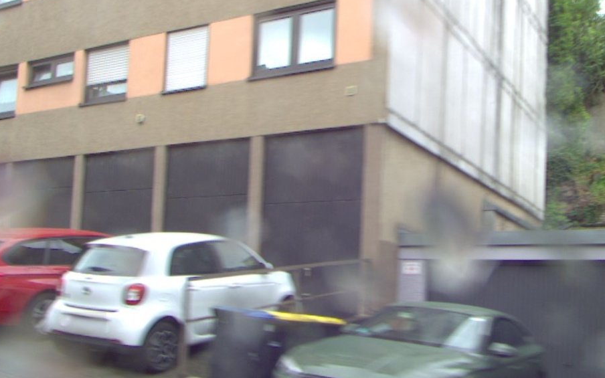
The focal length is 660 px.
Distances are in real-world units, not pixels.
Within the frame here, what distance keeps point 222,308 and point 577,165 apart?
18.5 metres

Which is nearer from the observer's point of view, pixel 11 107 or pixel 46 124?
pixel 46 124

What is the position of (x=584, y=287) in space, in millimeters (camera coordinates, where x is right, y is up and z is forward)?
(4437, -1454, 9855)

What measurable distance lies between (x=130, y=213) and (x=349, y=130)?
5.47m

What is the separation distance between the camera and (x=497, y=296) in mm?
10626

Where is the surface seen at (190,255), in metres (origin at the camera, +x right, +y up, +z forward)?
(-1.34, -0.79, 8.25)

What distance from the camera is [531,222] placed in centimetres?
1888

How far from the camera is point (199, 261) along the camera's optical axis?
28.4 feet

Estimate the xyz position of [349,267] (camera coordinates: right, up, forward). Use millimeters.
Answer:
(805, -1300, 11375)

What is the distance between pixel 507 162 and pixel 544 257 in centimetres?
718

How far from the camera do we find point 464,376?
552 cm

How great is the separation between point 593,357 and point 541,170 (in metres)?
11.1

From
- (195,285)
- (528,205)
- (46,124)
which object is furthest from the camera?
(528,205)

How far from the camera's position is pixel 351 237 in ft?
37.5

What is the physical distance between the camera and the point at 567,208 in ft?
73.5

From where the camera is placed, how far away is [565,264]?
33.0ft

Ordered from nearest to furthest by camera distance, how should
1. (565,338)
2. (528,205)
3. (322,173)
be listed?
(565,338) → (322,173) → (528,205)

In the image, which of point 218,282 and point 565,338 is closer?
point 218,282

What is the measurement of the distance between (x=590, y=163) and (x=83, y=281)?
2241 centimetres

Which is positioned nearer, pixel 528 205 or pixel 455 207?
pixel 455 207

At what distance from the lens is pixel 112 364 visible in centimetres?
822

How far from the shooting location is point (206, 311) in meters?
8.51

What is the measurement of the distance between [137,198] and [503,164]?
8833mm
